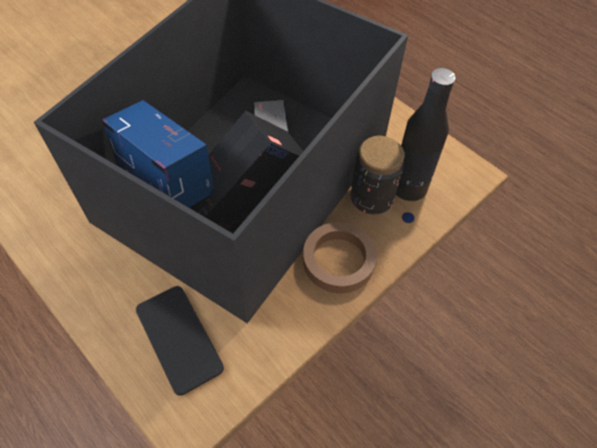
foreground pick, the box seen at 159,153 vs the jar seen at 377,175: The box
camera range gap pixel 457,78 over pixel 165,63: 128.0 cm
closer to camera (pixel 283,122 vs the phone seen at 179,340): The phone seen at 179,340
the bottle seen at 425,137 distance from lens: 75.1 cm
